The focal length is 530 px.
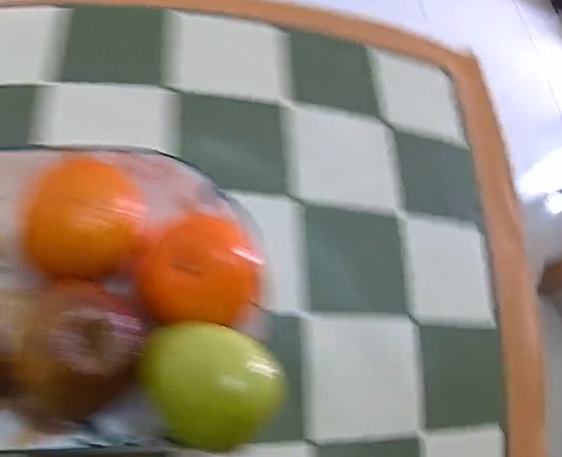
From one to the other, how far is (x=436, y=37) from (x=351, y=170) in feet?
5.062

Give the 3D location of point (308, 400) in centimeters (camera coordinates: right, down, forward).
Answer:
(1.7, 9.8, 29.1)

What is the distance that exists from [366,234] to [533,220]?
1.381 meters

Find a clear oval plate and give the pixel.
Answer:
(6, 430)

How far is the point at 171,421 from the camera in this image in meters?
0.203

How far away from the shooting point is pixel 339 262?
0.332m

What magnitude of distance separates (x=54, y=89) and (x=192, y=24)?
11.3 cm

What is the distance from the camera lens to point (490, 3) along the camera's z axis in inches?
76.69

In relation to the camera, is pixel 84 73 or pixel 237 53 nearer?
pixel 84 73

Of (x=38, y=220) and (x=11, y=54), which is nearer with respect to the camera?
(x=38, y=220)

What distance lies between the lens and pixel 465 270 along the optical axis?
36.9cm

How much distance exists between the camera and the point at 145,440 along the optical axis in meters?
0.228

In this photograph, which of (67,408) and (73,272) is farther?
(73,272)

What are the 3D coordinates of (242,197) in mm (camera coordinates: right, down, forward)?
(-24, -19, 325)

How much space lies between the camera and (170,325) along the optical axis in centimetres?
23.4

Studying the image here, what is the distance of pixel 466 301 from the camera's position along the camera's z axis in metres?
0.359

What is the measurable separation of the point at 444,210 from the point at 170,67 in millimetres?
219

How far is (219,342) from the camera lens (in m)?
0.212
